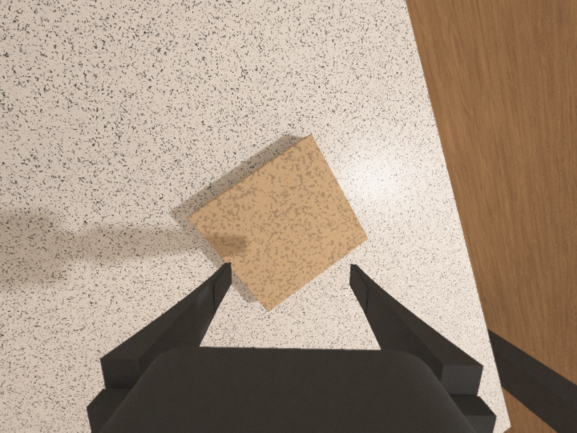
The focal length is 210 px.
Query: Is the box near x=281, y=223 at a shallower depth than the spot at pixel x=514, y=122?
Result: Yes
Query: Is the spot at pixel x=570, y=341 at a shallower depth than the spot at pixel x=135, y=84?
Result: No
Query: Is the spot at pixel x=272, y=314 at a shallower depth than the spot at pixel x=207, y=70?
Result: No
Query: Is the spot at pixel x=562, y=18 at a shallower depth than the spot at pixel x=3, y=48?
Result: No
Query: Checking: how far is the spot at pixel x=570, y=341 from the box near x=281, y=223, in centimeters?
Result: 279.3 centimeters or so.
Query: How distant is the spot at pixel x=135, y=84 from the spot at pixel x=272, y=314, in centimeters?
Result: ~27.6 centimeters
